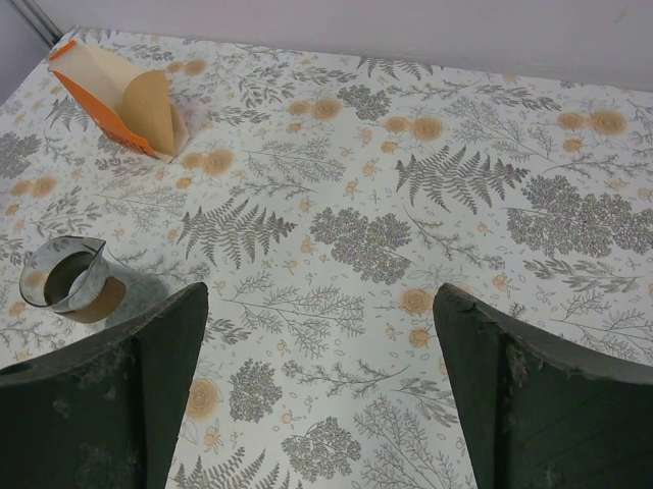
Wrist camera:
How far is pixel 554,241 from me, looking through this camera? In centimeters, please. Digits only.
43.0
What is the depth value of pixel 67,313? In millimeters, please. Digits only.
369
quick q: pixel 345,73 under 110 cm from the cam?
yes
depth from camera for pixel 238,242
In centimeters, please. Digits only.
49.8
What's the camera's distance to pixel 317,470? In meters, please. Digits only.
0.371
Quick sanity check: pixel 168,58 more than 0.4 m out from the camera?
yes
